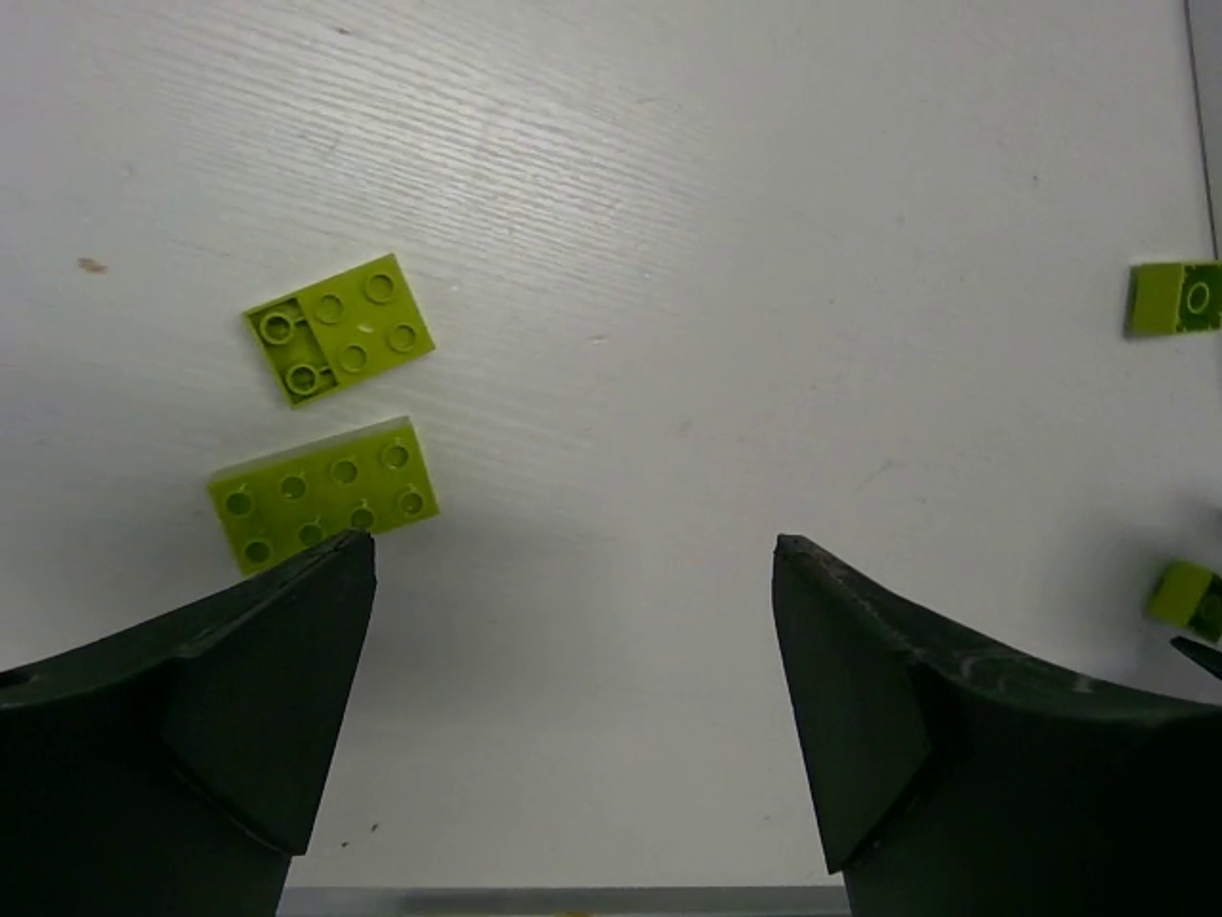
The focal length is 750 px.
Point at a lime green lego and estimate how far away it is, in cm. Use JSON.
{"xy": [346, 329], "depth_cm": 22.4}
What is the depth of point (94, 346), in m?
0.22
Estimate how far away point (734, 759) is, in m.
0.33
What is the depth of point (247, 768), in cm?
9.8
